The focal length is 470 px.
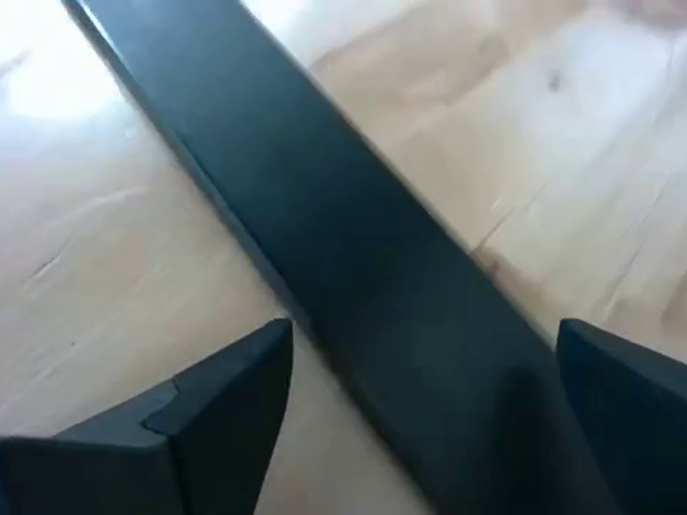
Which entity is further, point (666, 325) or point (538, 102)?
point (538, 102)

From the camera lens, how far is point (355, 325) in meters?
0.119

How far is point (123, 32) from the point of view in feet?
0.526

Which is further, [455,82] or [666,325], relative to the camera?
[455,82]

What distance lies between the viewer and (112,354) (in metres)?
0.112

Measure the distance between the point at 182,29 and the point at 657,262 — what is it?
0.598 feet

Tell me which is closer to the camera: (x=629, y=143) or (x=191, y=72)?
(x=191, y=72)

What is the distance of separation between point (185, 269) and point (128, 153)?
4.4 cm

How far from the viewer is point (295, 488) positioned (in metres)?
0.102

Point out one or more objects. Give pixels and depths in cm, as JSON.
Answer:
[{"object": "strip", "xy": [391, 314], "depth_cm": 12.2}]

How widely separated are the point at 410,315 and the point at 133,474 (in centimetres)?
8.2

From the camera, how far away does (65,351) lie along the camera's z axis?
11.1 centimetres

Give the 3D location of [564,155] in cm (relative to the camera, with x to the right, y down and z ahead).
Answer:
(8.4, -3.9, 17.0)

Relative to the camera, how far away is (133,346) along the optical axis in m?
0.113

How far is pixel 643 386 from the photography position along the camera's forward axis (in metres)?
0.072

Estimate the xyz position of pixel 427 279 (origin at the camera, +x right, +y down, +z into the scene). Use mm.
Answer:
(24, 6, 129)

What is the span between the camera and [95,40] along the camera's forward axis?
162mm

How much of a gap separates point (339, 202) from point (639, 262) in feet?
0.336
